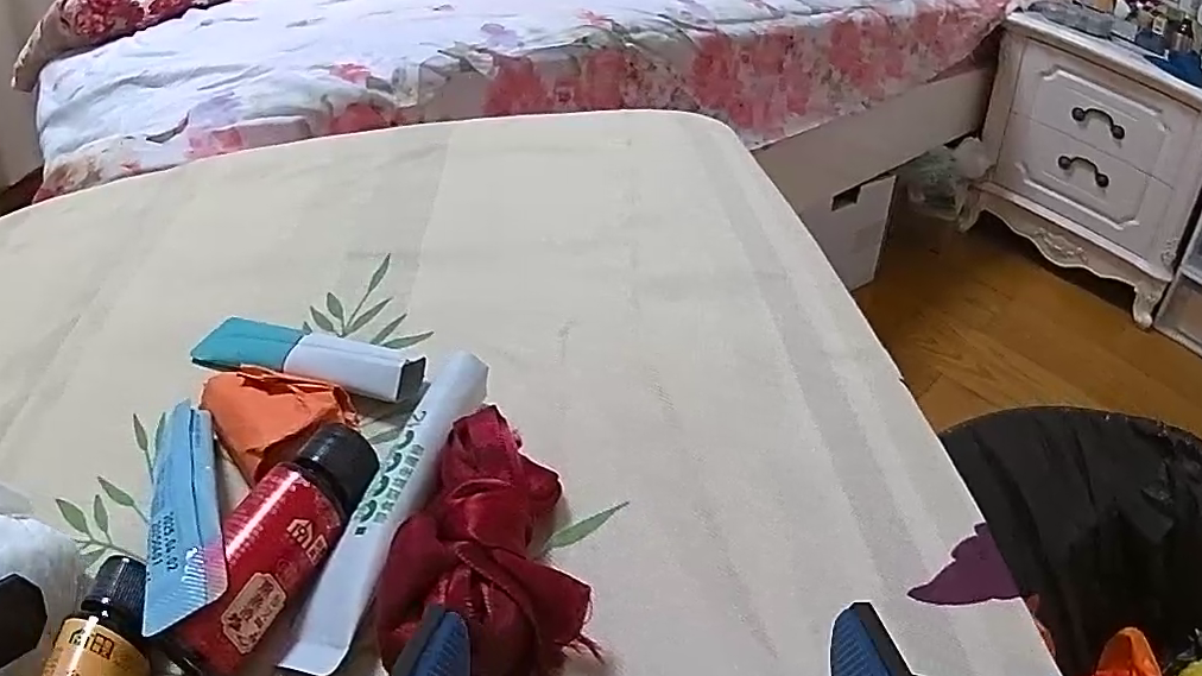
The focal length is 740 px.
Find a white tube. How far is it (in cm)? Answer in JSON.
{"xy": [336, 605], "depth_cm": 14.9}
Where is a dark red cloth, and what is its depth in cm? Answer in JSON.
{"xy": [461, 551], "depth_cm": 13.8}
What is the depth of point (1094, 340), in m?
1.320
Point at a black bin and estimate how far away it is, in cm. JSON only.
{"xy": [1121, 519], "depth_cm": 30.7}
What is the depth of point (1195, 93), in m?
1.023
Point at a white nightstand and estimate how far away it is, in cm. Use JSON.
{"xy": [1101, 144], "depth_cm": 124.0}
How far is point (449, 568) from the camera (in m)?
0.136
